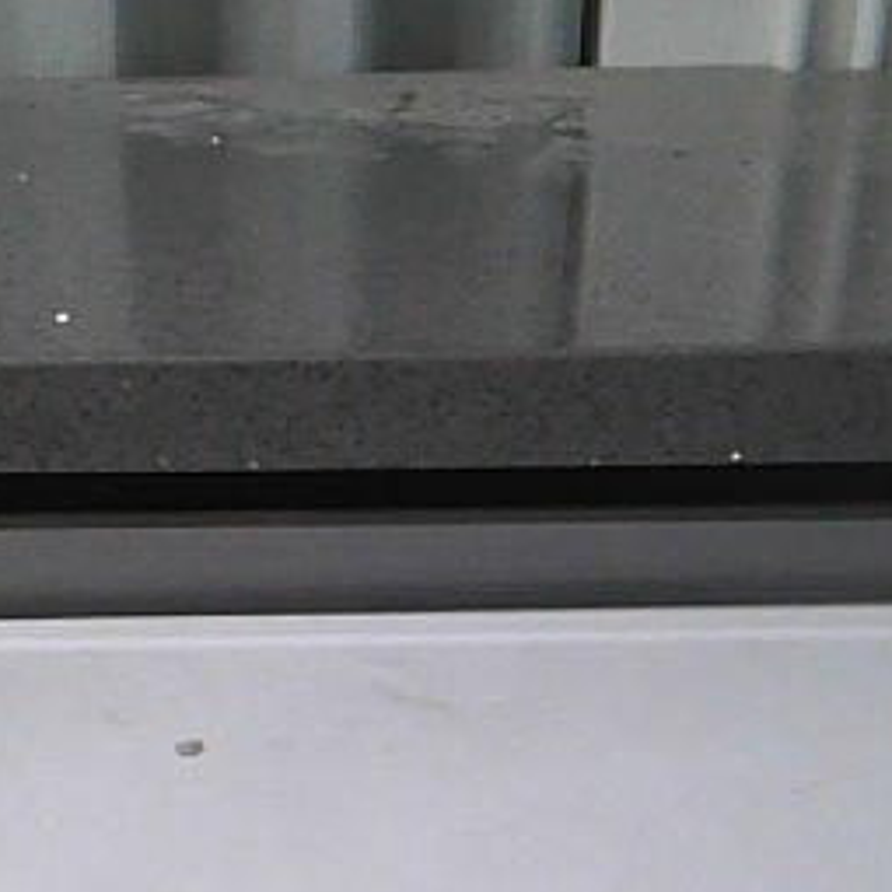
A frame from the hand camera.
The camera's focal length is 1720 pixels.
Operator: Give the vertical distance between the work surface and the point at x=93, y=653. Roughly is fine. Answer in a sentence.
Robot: Its height is 0.00m.
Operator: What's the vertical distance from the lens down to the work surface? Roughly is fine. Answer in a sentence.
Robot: The camera is at 0.26m.
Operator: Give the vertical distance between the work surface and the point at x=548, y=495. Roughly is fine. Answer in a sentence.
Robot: Its height is 0.03m.
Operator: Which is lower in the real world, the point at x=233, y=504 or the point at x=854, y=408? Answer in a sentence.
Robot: The point at x=233, y=504 is lower.
